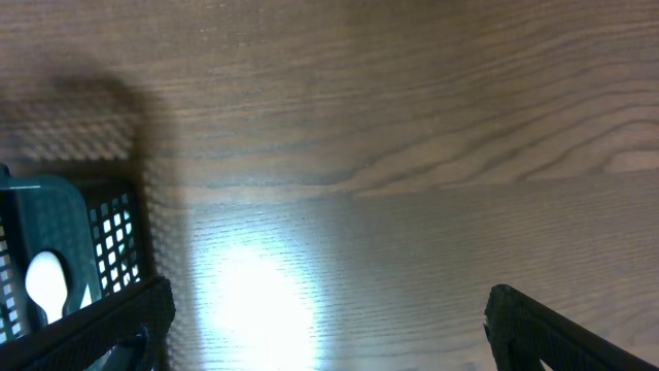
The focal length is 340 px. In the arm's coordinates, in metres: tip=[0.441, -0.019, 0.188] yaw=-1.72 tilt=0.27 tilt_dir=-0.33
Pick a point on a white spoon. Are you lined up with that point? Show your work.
White spoon: at (44, 276)
Where the gripper would land: (316, 187)
Offset right in the image: about -0.238 m
Offset up in the image: about -0.076 m
Image right, in the arm's axes = (cos(yaw), sin(yaw)) = (cos(-1.72), sin(-1.72)) = (-0.149, -0.989)
Image up, in the arm's axes = (-sin(yaw), cos(yaw)) = (0.989, -0.149)
Move = offset right * image right + offset up * image up = -0.238 * (-0.149, -0.989) + (-0.076) * (0.989, -0.149) = (-0.040, 0.247) m
Goal = tip + move = (0.441, -0.019) + (-0.040, 0.247) = (0.401, 0.228) m
Distance to move = sqrt((-0.040)^2 + 0.247^2) = 0.250 m
Lined up (within 0.02 m)? 0.250 >= 0.02, so no
